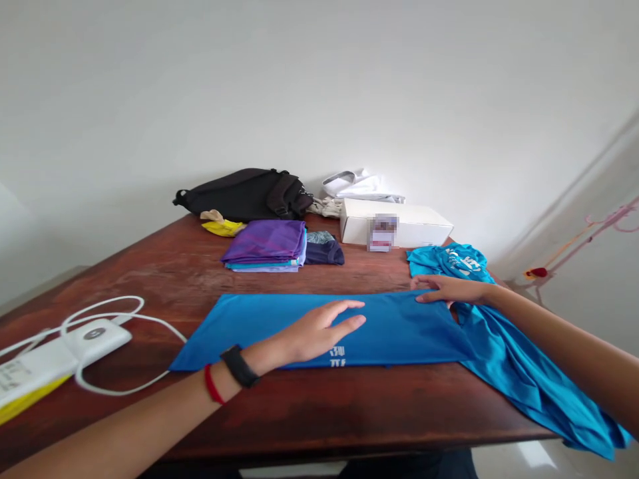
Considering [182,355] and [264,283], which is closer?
[182,355]

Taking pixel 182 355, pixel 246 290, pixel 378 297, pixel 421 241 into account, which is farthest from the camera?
pixel 421 241

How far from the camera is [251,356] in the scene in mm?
250

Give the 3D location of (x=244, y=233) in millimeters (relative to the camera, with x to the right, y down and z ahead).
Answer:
(-194, -21, 572)

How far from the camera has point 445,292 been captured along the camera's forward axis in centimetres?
35.4

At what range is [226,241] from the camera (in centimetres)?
64.8

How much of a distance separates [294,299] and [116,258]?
0.470m

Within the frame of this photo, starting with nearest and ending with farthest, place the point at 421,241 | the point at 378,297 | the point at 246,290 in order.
the point at 378,297 < the point at 246,290 < the point at 421,241

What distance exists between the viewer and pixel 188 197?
0.735m

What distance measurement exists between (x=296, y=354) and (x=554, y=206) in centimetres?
163.1

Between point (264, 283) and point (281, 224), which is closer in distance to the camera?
point (264, 283)

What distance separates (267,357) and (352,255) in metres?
0.412

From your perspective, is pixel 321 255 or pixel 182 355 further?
pixel 321 255

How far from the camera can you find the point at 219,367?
24.5cm

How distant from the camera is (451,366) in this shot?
1.026ft

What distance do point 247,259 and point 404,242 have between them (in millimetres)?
441

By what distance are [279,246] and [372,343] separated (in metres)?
0.340

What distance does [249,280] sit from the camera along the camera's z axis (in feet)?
1.615

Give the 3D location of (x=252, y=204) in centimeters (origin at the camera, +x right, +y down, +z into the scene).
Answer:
(-21.7, -15.3, 71.8)

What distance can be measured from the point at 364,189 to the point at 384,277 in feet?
1.959

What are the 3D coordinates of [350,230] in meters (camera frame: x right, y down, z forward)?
(0.097, -0.039, 0.622)

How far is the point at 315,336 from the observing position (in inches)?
10.77

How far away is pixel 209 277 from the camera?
1.644 ft
